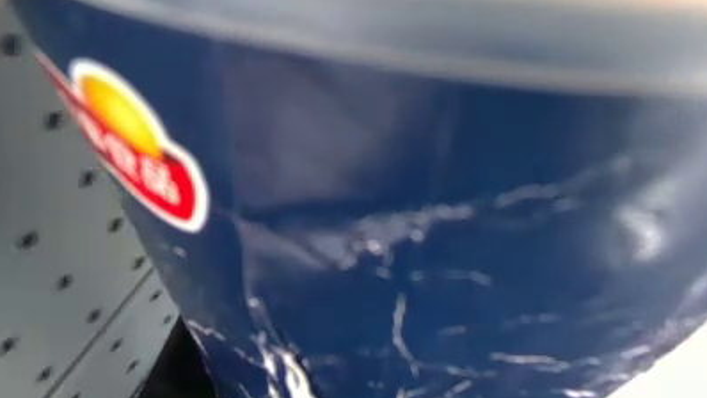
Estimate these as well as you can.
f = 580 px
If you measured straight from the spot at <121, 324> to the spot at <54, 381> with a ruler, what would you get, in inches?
1.3 in
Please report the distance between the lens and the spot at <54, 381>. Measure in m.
0.186 m
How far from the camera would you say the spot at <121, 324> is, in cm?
21.1 cm
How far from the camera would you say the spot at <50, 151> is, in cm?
15.0 cm
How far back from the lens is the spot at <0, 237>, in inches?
5.7 in
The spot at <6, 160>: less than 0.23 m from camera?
yes
